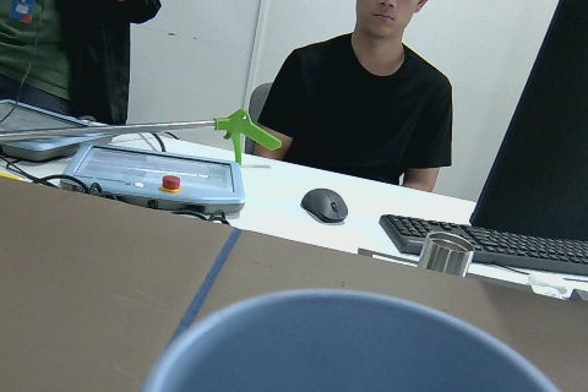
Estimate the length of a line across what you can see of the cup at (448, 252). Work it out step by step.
Actual size ≈ 5.6 cm
Edge pixels: (423, 247), (472, 258)
Size in the image = sqrt((472 - 423)^2 + (258 - 247)^2) = 50 px
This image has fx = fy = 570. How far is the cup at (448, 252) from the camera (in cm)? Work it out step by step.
Depth = focal length * actual size / size in the image = 570 * 5.6 / 50 = 63.8 cm
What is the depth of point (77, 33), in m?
1.552
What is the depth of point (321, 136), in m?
1.451
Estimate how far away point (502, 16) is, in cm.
227.5
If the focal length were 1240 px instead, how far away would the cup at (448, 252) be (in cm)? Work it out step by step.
Depth = focal length * actual size / size in the image = 1240 * 5.6 / 50 = 138.9 cm
